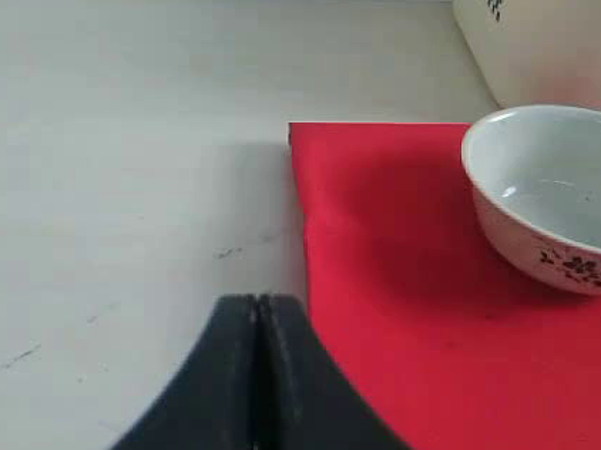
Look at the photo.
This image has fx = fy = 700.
**Question:** Please state the horizontal and vertical adjustment that aligns the gripper's axis with the red cloth at column 563, row 405. Round it. Say it as you would aloud.
**Answer:** Thirteen centimetres to the right, then thirteen centimetres down.

**Question:** How far sideways must you move the gripper to be aligned with the bowl at column 591, row 201? Round it. Say it as you would aloud.
**Answer:** Nineteen centimetres to the right.

**Question:** Please estimate how far the bowl at column 591, row 201 lies ahead of the gripper tips along its pointing axis. Round it. Say it as you would aloud.
**Answer:** Twenty-six centimetres.

**Question:** How much more forward travel do the fingers need to be level with the red cloth at column 563, row 405? Round it. Say it as you would aloud.
**Answer:** Fifteen centimetres.

